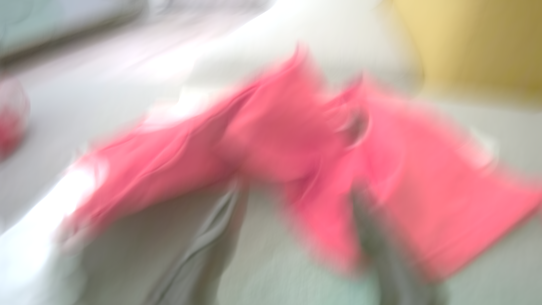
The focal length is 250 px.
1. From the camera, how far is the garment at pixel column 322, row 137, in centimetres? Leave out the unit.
18.3
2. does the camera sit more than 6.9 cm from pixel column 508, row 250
Yes
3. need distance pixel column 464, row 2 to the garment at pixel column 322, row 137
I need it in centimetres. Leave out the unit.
45.2
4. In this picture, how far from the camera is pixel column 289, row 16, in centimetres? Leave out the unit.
85.3
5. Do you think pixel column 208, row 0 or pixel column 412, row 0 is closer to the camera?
pixel column 412, row 0
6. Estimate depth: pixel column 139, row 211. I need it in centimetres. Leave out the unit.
20.5
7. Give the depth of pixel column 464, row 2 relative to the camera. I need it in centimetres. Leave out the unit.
41.9
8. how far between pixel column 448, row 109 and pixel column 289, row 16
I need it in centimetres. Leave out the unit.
68.6
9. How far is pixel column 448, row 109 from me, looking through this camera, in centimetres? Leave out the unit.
30.9
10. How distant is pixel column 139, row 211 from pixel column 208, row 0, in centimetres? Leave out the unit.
407.8
